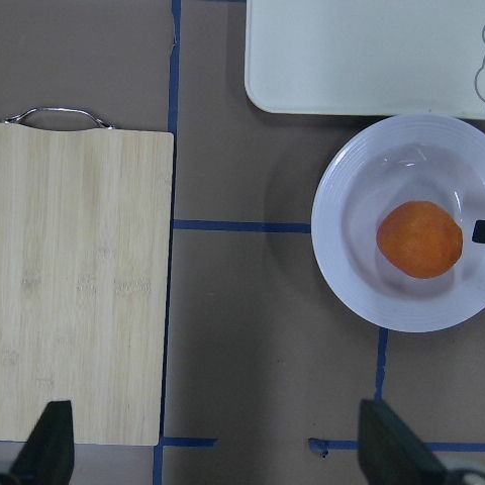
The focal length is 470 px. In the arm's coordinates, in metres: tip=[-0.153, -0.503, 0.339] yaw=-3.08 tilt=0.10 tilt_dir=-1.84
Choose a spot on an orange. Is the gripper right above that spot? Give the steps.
Orange: pixel (418, 236)
Where the gripper would land: (179, 293)
Offset right in the picture ~ 0.226 m
Offset up in the picture ~ 0.056 m
Picture right, in the arm's axes = (cos(yaw), sin(yaw)) = (cos(-3.08), sin(-3.08)) = (-0.998, -0.062)
Picture up, in the arm's axes = (-sin(yaw), cos(yaw)) = (0.062, -0.998)
Move = offset right * picture right + offset up * picture up = 0.226 * (-0.998, -0.062) + 0.056 * (0.062, -0.998) = (-0.222, -0.070) m
Target = tip + move = (-0.153, -0.503) + (-0.222, -0.070) = (-0.375, -0.573) m
Length of the move = sqrt((-0.222)**2 + (-0.070)**2) = 0.233 m
Lined up (within 0.02 m)? 0.233 >= 0.02, so no
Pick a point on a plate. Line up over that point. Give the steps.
Plate: pixel (409, 157)
Where the gripper would land: (179, 293)
Offset right in the picture ~ 0.241 m
Offset up in the picture ~ 0.138 m
Picture right, in the arm's axes = (cos(yaw), sin(yaw)) = (cos(-3.08), sin(-3.08)) = (-0.998, -0.062)
Picture up, in the arm's axes = (-sin(yaw), cos(yaw)) = (0.062, -0.998)
Move = offset right * picture right + offset up * picture up = 0.241 * (-0.998, -0.062) + 0.138 * (0.062, -0.998) = (-0.232, -0.153) m
Target = tip + move = (-0.153, -0.503) + (-0.232, -0.153) = (-0.385, -0.656) m
Length of the move = sqrt((-0.232)**2 + (-0.153)**2) = 0.278 m
Lined up before moving (within 0.02 m)? 0.278 >= 0.02, so no
